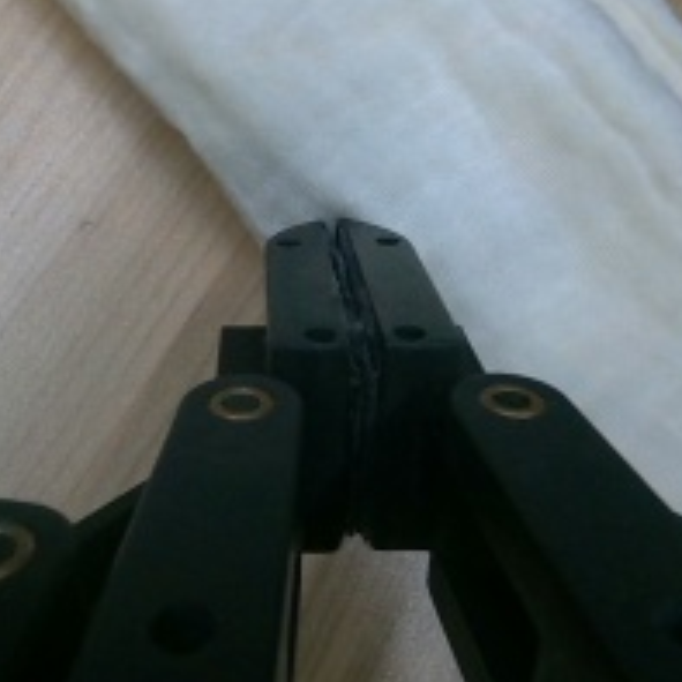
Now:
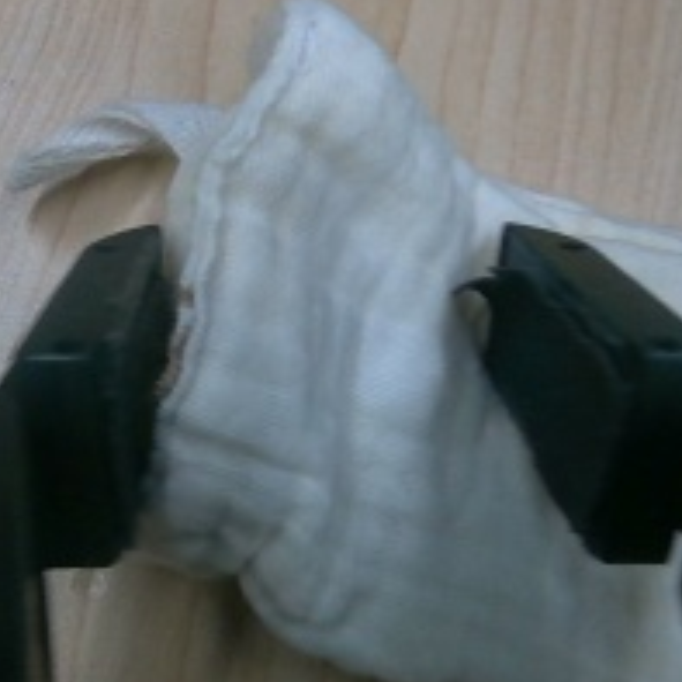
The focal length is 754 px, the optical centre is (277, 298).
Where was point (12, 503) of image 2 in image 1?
on the gripper
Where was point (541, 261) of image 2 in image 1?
on the gripper
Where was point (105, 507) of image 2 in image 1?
on the gripper
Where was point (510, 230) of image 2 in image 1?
on the gripper
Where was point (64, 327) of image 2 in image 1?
on the gripper
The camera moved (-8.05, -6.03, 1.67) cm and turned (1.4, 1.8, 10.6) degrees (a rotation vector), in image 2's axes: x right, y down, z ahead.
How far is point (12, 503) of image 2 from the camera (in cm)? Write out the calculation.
Same point in image 1: it moves with the camera, so can't triangulate
Depth by eye ~ 5.9 cm
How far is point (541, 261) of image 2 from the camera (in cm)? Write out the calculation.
Same point in image 1: it moves with the camera, so can't triangulate
Depth by eye ~ 8.7 cm
